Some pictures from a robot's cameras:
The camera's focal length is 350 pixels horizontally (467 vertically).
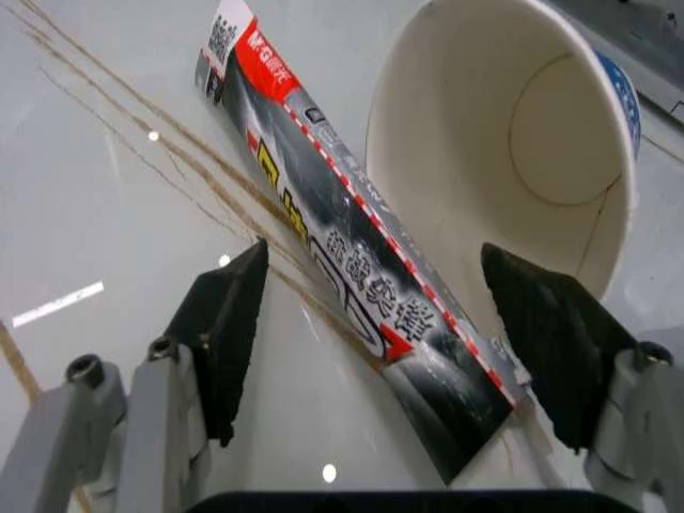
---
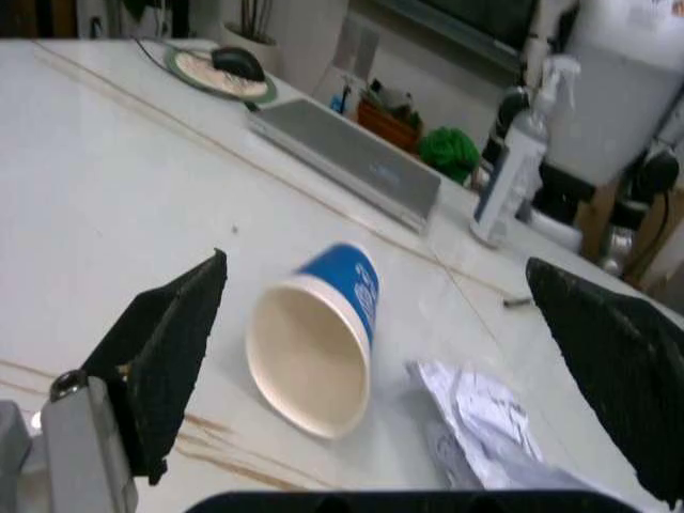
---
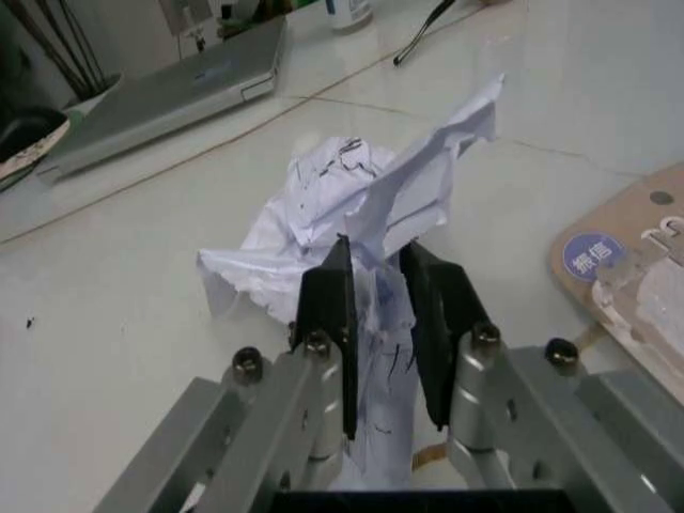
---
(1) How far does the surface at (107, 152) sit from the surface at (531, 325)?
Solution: They're about 44.8 centimeters apart.
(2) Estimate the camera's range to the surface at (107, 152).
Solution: The camera is 40.1 centimeters from the surface at (107, 152).
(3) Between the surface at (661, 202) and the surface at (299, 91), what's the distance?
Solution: Roughly 30.0 centimeters in a straight line.
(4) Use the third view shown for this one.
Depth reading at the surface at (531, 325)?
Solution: 14.7 centimeters from the camera.
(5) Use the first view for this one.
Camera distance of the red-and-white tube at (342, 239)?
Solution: About 11.7 centimeters.
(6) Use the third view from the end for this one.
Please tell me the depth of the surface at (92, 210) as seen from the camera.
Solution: 13.2 centimeters.
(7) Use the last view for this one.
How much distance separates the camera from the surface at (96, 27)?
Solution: Approximately 204.5 centimeters.
